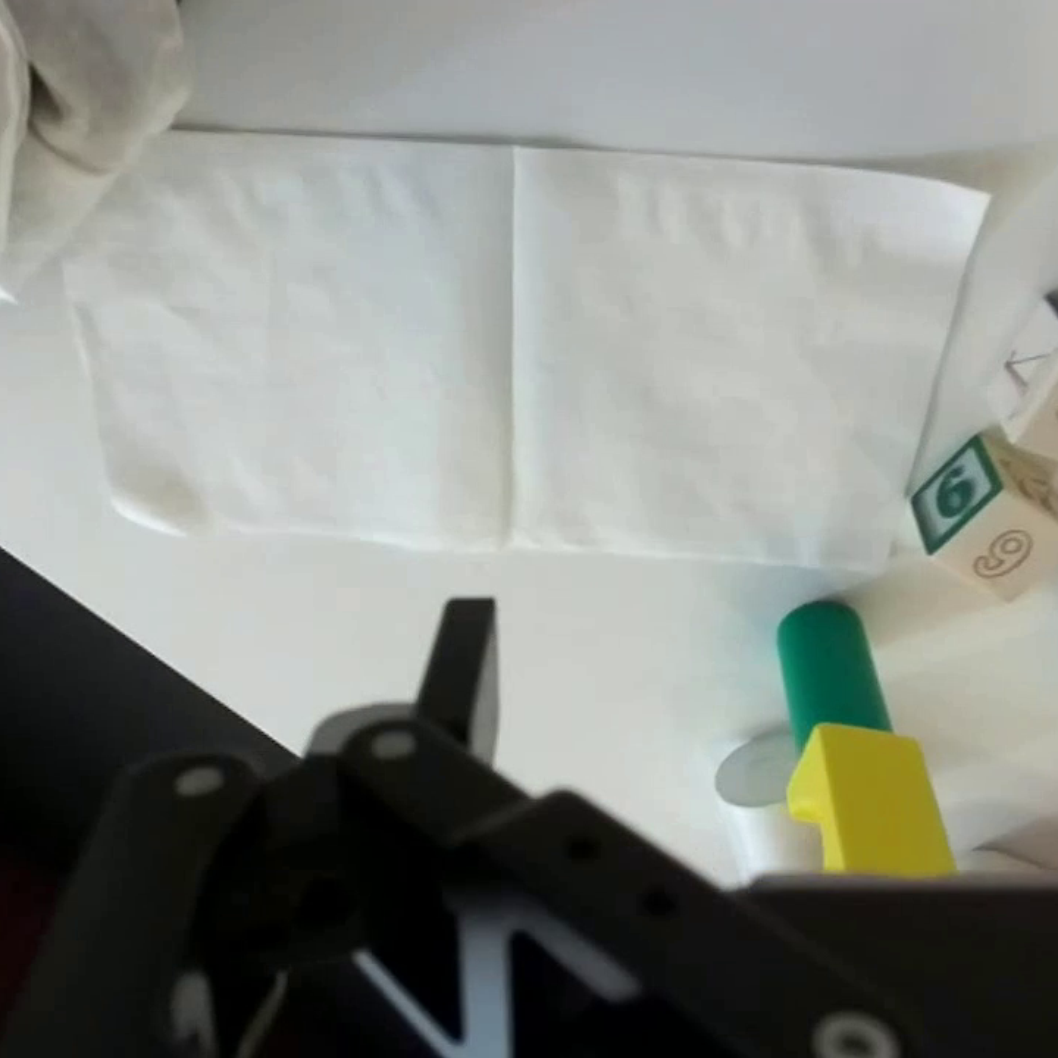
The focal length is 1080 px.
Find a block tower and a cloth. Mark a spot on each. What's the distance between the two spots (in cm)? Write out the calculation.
Block tower: at (880, 801), depth ≈ 28.4 cm
Cloth: at (294, 347), depth ≈ 30.8 cm
Difference across the image ≈ 20.3 cm
Depth difference = 30.8 - 28.4 = 2.4 cm
Distance = sqrt(difference across the image^2 + depth difference^2) = sqrt(20.3^2 + 2.4^2) = 20.4 cm
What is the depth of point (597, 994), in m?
0.080
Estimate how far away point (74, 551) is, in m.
0.353
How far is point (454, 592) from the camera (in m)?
0.357
